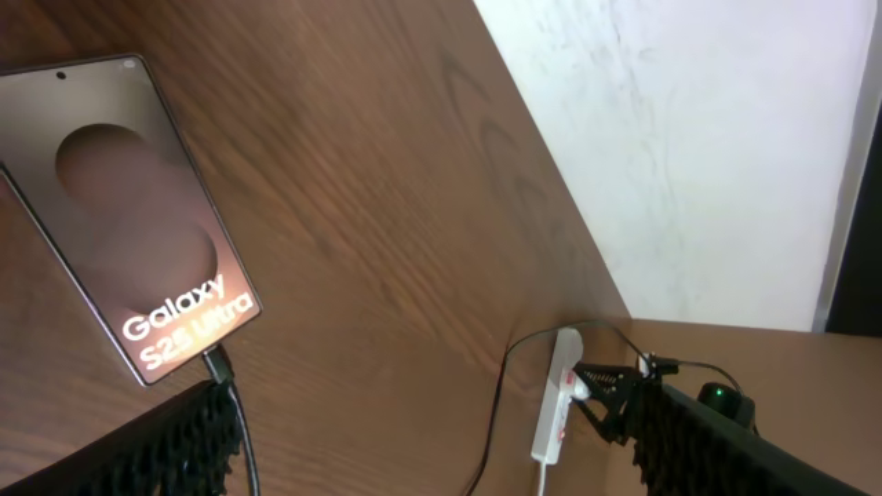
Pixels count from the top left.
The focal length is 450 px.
In the wrist camera image, does the gripper need to move up or down to point straight at the phone at 99,171? Tell me briefly.
That's a move up.
Where does the phone at 99,171 sit laterally compared with the fingertips? Tell me briefly.
My estimate is 0.170 meters to the left.
By how much should the gripper move forward to bring its tips level with the phone at 99,171? Tell me briefly.
It's 0.142 meters.
